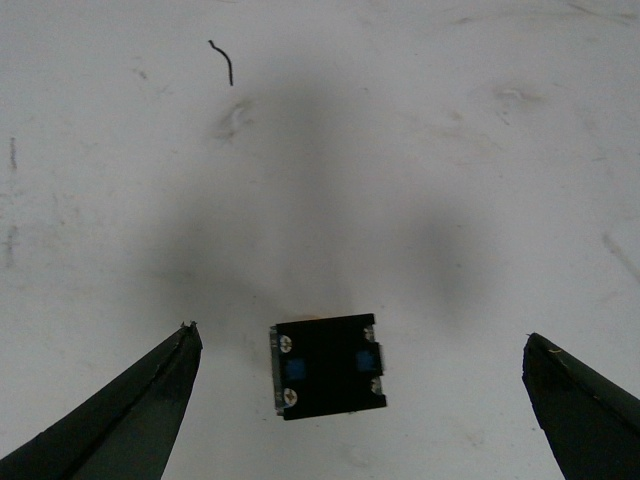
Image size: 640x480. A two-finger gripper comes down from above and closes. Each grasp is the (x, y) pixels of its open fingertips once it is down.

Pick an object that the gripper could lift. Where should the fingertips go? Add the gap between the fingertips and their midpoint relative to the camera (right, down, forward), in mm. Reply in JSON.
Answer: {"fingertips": [[243, 370], [393, 359]], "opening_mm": 58, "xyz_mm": [0, 46, 152]}

